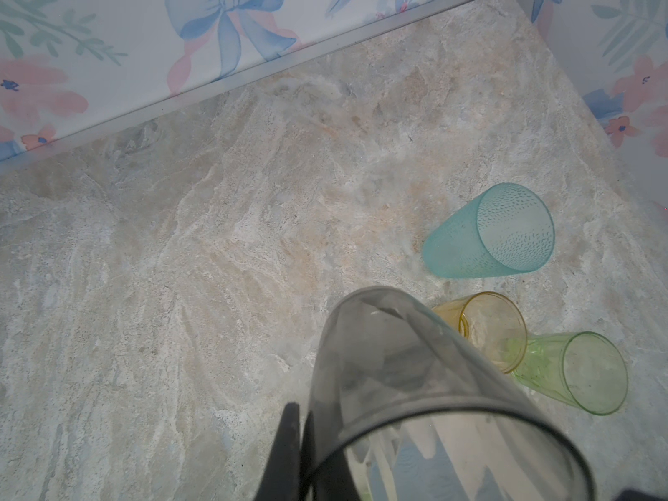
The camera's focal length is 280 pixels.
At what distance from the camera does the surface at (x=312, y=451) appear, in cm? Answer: Approximately 7.0 centimeters.
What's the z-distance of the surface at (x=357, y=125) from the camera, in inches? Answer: Depth: 15.7 inches.
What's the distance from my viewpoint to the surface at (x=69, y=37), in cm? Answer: 25.6 centimeters from the camera.
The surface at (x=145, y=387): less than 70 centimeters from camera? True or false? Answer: True.
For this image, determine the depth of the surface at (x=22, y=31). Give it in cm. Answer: 23.3 centimeters or so.
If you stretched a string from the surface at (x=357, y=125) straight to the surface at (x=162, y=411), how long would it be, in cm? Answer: 40.3 centimeters
